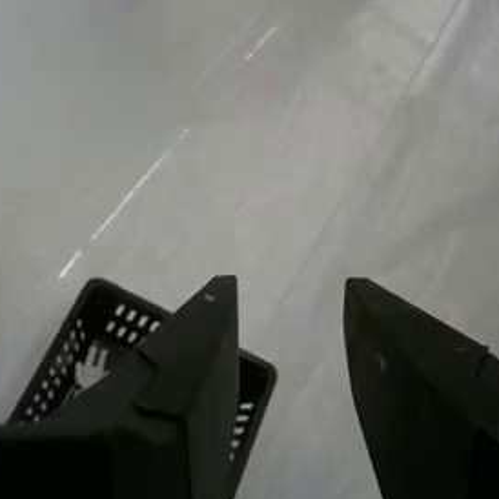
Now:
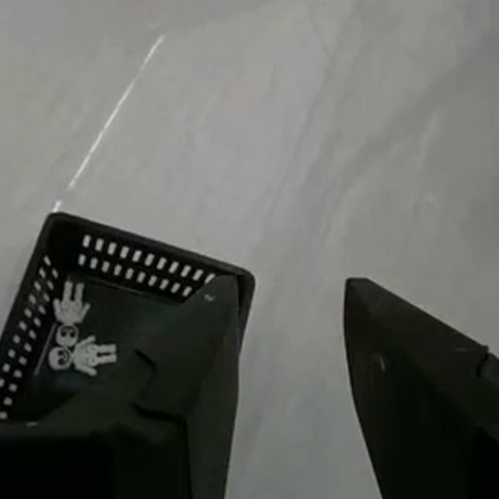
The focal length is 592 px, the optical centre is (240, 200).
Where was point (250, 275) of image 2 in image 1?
[273, 370]
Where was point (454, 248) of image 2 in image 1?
hidden
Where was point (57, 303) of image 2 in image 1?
[79, 365]
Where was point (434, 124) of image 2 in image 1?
[468, 243]
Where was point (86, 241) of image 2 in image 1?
[119, 310]
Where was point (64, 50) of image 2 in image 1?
[126, 122]
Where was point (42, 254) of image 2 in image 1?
[76, 316]
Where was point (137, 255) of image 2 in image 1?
hidden
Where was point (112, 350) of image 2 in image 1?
hidden
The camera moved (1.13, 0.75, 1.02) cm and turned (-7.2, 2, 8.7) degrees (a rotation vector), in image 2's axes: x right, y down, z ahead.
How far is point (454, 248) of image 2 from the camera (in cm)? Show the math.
Match in image 1: hidden, so can't triangulate
Depth ≈ 42.3 cm
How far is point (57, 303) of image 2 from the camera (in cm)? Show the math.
Match in image 1: (79, 365)
Lens distortion: small
With the camera's turn undone = (79, 365) rotated by (7.2, -2, -8.7) degrees = (83, 312)
Shift in x = 83 - 57 = 26 px
Pixels from centre = 83 - 240 = -157 px
Depth = (focal length · move right - pixels from centre · move ahead) / shift = (592 · 1.13 - (-157) · 1.02) / 26 = (668.96 - (-160.14)) / 26 = 829.1 / 26 = 31.9 cm
